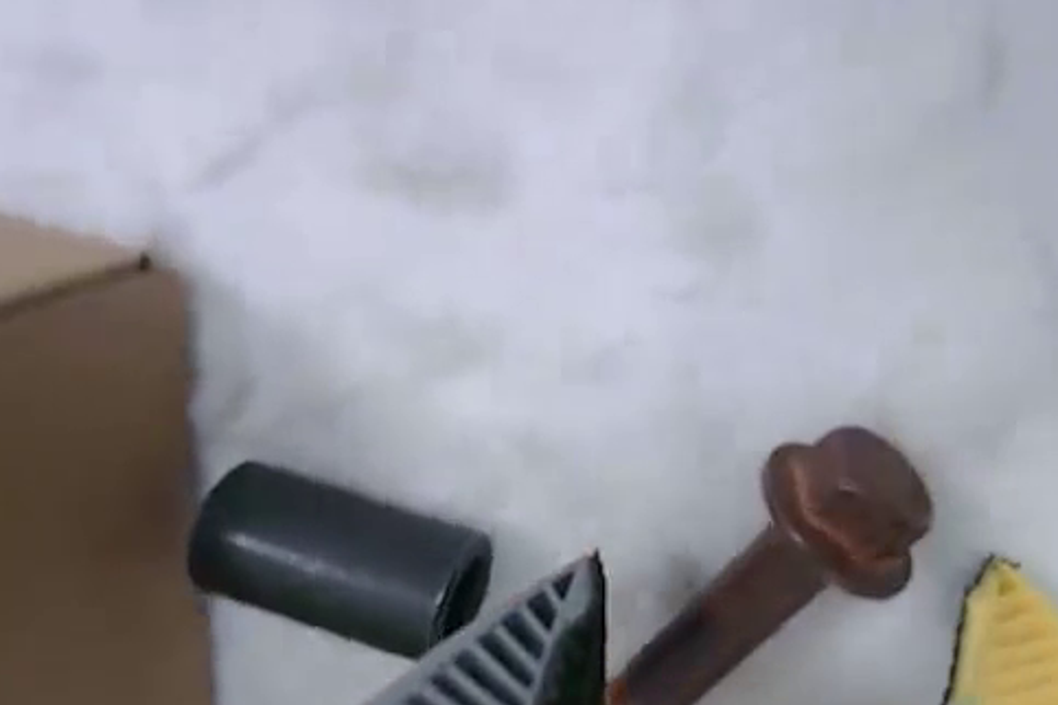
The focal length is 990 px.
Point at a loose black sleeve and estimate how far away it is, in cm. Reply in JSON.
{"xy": [338, 557], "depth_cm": 14.2}
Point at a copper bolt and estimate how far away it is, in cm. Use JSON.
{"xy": [732, 625], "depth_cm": 13.4}
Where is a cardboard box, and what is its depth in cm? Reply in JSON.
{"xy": [64, 548], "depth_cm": 13.3}
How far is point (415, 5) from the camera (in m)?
0.126
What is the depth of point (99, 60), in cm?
13.9
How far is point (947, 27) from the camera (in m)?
0.114
